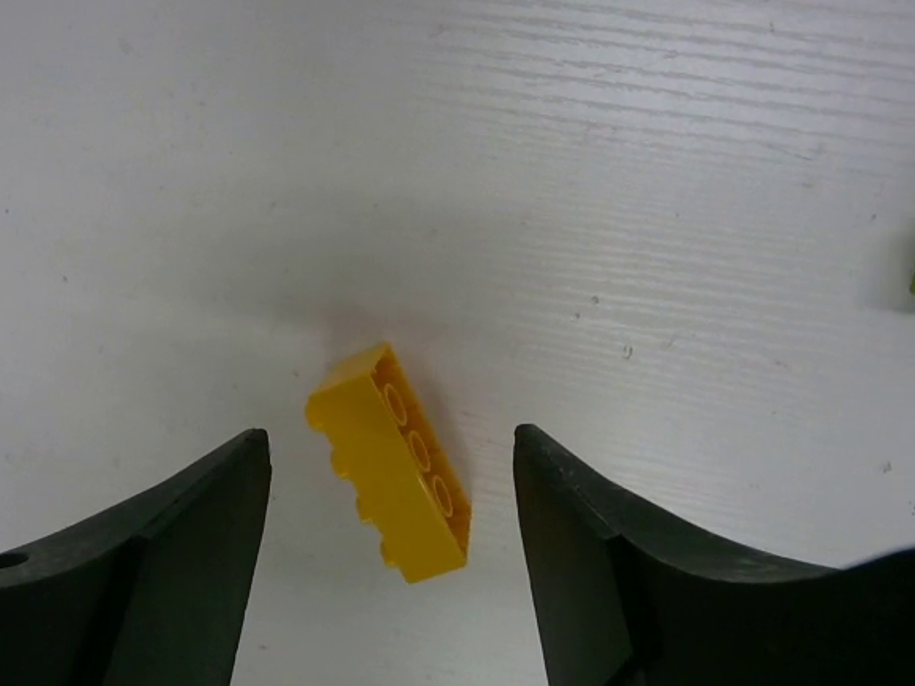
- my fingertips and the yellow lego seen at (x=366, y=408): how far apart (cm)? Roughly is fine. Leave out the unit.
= 2
